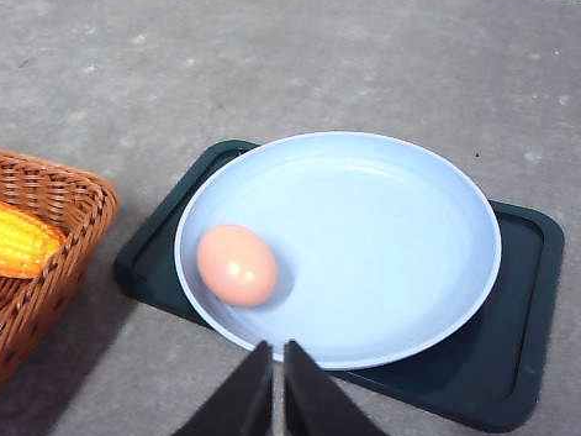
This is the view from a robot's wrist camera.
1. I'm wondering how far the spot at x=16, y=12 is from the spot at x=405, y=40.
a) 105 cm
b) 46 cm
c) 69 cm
b
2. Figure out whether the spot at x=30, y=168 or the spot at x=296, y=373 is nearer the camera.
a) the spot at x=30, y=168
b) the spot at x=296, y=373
b
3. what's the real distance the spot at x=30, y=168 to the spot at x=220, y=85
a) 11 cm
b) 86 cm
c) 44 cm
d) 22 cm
d
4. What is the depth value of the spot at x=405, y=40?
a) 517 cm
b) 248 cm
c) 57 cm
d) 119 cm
c
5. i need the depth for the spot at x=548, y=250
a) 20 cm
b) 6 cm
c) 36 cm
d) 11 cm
c
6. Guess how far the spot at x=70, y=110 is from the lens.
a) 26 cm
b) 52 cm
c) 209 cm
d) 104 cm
b
